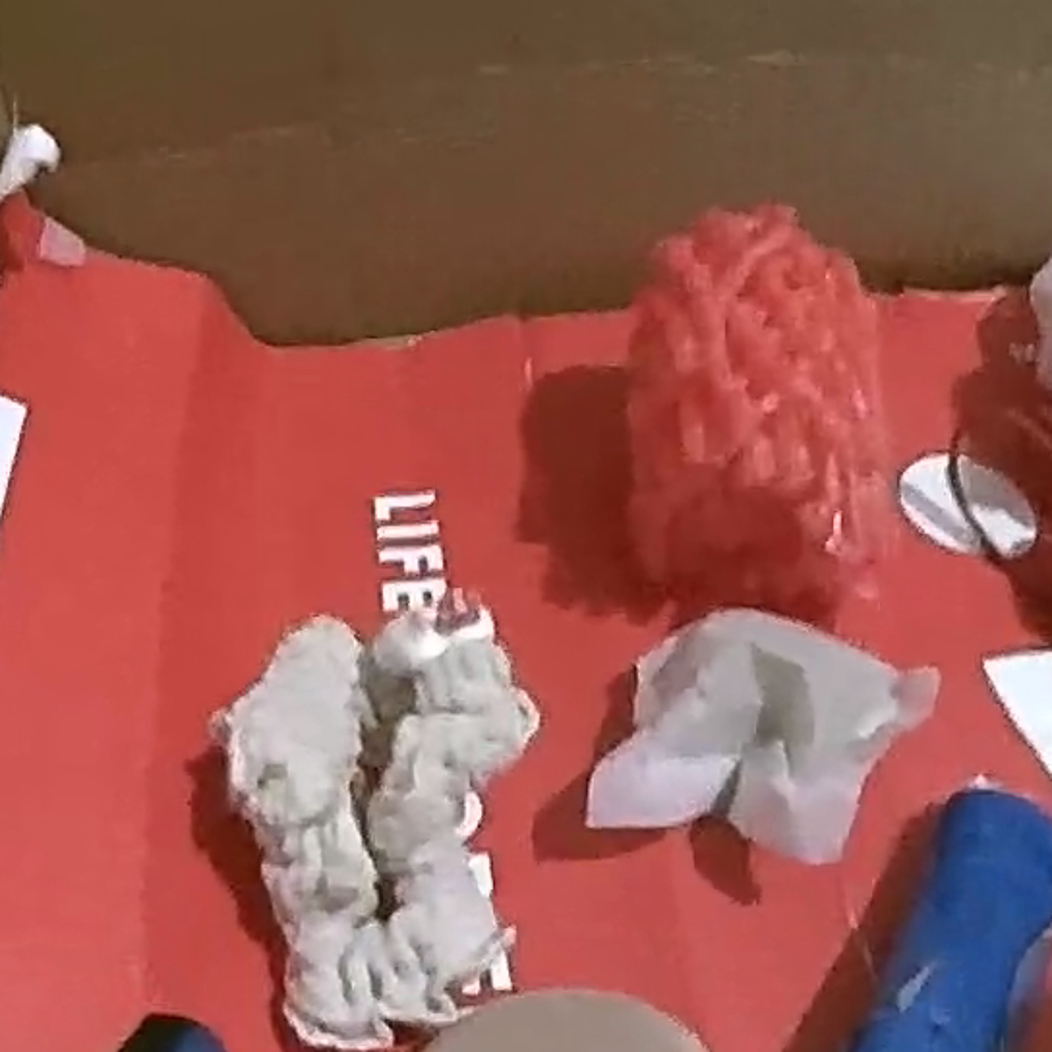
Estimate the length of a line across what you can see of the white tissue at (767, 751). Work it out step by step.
Real size ≈ 4.0 cm
Edges: (633, 702), (863, 786)
Apparent size = √((863 - 633)² + (786 - 702)²) = 245 px
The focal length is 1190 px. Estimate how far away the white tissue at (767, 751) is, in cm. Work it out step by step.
Distance = focal length · real size / apparent size = 1190 · 4.0 / 245 = 19.4 cm
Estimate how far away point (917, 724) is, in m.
0.19
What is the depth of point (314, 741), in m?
0.17
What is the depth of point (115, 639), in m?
0.18
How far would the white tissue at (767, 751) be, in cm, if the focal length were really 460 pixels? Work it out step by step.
Distance = focal length · real size / apparent size = 460 · 4.0 / 245 = 7.5 cm
